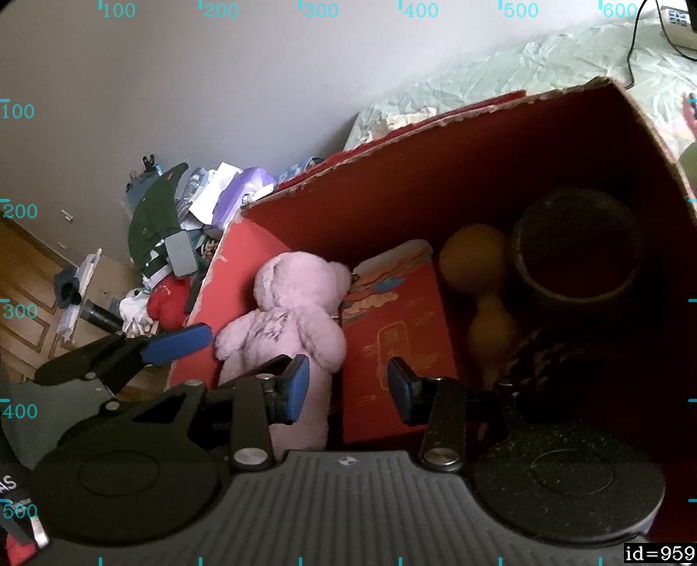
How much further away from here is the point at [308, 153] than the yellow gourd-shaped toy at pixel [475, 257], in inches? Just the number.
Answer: 19.3
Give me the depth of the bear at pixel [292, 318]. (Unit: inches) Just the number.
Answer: 8.4
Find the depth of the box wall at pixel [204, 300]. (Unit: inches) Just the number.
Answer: 9.1
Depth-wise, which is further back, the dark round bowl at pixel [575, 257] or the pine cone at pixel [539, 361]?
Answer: dark round bowl
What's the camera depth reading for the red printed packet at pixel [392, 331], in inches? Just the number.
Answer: 8.3
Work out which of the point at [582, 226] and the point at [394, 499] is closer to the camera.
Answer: point at [394, 499]
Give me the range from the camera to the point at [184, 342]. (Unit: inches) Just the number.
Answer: 7.6
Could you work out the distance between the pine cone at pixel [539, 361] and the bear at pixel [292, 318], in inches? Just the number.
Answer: 6.0
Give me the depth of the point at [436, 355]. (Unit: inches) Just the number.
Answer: 7.1
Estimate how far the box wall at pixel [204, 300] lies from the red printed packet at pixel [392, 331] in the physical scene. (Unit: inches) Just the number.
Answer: 5.5
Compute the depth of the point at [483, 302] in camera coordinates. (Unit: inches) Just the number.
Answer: 7.5
